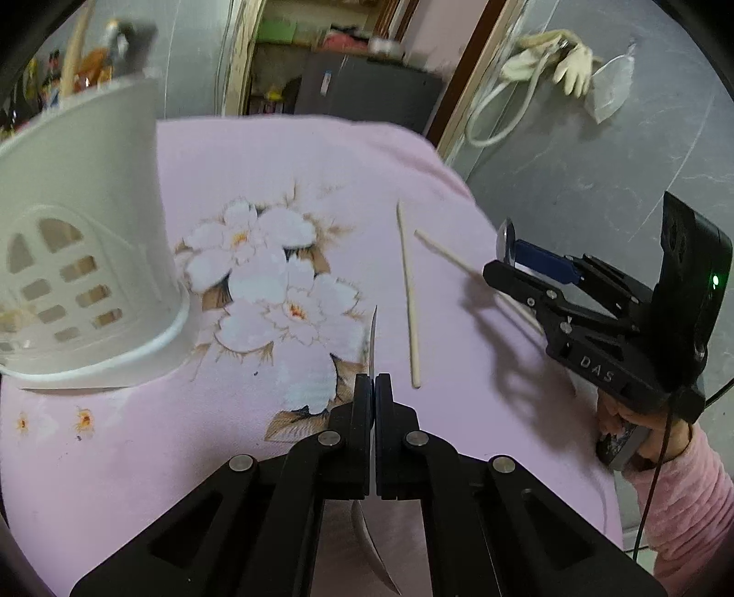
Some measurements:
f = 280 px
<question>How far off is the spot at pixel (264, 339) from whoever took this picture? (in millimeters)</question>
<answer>Approximately 143 millimeters.</answer>
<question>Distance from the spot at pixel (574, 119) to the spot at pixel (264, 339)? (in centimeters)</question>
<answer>Approximately 92.8 centimeters.</answer>
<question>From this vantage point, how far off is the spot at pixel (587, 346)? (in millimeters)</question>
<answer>Approximately 105 millimeters.</answer>
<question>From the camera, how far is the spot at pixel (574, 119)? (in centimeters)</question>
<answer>Approximately 49.9 centimeters.</answer>
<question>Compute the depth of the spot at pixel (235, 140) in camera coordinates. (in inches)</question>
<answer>Approximately 10.6 inches.</answer>
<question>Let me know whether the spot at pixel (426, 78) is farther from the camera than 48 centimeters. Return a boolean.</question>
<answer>True</answer>
